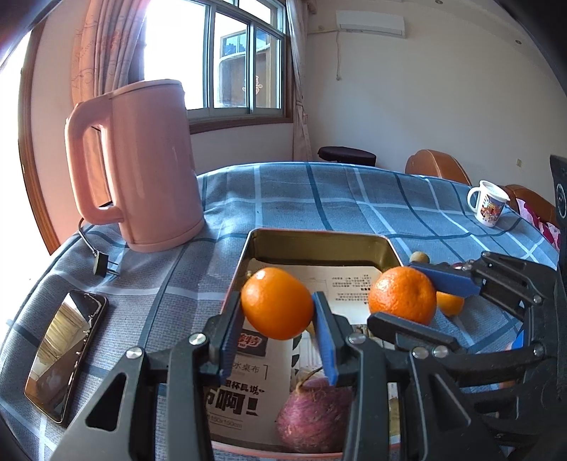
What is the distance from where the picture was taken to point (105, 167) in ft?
0.660

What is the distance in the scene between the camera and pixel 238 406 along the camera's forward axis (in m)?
0.112

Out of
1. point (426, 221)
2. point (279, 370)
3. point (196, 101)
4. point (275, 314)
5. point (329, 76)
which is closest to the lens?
point (275, 314)

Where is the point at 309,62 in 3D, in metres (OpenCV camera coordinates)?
(0.376, -2.124, 1.881)

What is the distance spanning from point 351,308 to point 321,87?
264.1cm

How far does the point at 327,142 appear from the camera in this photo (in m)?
2.336

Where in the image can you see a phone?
(65, 354)

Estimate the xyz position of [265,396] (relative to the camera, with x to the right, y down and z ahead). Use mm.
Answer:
(-8, 106, 121)

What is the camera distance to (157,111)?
7.75 inches

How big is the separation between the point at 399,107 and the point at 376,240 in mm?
2464

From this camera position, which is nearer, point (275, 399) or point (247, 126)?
point (275, 399)

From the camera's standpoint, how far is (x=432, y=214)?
1.235ft

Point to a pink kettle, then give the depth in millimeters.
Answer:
(138, 166), 214 millimeters

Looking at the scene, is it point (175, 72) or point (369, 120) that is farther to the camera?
point (369, 120)

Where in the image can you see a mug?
(487, 202)

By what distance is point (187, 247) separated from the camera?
0.893ft

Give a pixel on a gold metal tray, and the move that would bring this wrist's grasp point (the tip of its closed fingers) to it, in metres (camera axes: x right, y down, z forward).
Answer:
(319,239), offset (0.044, -0.038, 0.096)

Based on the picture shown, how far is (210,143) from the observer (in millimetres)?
1212

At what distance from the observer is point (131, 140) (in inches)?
7.62

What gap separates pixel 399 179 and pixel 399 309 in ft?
1.375

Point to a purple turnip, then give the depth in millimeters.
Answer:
(314,415), 76 millimeters

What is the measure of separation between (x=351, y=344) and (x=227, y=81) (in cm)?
178.1
